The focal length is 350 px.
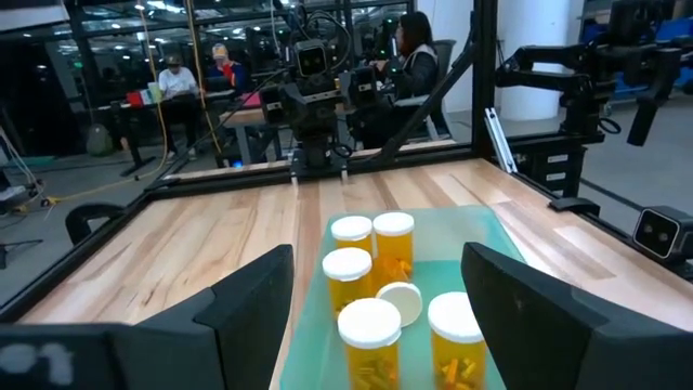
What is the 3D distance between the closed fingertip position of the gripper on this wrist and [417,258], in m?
0.342

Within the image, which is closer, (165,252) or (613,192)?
(165,252)

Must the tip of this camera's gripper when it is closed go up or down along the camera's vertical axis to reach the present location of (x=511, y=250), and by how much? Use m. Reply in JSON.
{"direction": "down", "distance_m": 0.032}

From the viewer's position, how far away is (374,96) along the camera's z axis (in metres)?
0.586

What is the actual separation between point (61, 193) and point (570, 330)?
422.5cm

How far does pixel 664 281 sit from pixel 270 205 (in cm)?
56.7

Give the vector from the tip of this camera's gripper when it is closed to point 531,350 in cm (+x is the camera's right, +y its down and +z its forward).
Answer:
(2.8, 1.3, -3.7)

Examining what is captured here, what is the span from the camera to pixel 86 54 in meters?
3.660

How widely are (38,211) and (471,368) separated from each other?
4.213 meters

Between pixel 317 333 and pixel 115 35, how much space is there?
4529 mm

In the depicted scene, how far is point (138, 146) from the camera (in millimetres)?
3791

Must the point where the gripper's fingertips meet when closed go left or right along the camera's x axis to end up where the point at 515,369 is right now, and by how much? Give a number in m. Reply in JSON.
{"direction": "right", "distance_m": 0.028}

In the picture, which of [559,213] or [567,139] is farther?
[567,139]

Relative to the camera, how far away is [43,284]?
17.74 inches

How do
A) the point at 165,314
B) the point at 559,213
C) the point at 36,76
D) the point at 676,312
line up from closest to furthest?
the point at 165,314 → the point at 676,312 → the point at 559,213 → the point at 36,76

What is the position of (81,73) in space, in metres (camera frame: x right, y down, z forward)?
(-2.895, -1.361, 3.754)

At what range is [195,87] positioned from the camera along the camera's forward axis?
365.6 cm

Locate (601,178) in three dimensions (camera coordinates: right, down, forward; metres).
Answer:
(2.004, -0.165, 2.760)

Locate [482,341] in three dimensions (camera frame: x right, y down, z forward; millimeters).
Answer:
(91, 98, 240)

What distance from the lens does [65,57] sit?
3.760 m

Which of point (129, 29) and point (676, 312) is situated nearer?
point (676, 312)

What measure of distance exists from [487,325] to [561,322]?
0.096 feet

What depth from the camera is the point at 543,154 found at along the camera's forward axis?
79.7cm

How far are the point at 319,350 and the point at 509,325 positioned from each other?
25.7 cm

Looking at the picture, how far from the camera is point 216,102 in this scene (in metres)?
3.473

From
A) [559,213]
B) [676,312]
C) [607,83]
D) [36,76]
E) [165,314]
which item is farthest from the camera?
[36,76]

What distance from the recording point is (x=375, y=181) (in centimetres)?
72.5
